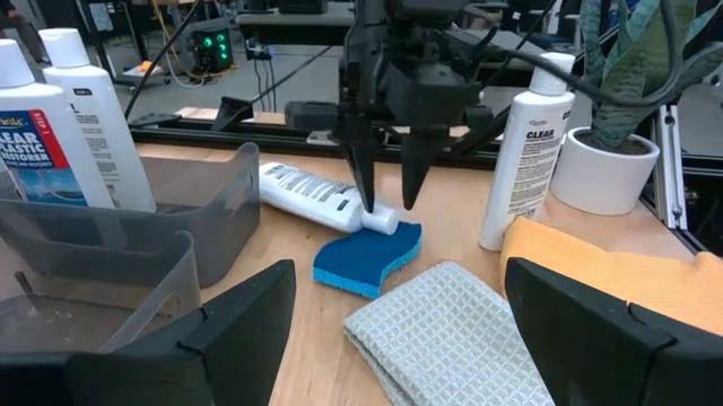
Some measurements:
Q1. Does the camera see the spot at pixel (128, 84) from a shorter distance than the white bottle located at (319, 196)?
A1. Nope

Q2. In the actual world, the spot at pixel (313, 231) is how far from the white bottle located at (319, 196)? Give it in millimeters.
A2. 42 mm

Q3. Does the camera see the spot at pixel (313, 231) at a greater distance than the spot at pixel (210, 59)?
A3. Nope

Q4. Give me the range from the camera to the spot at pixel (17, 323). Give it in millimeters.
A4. 274 mm

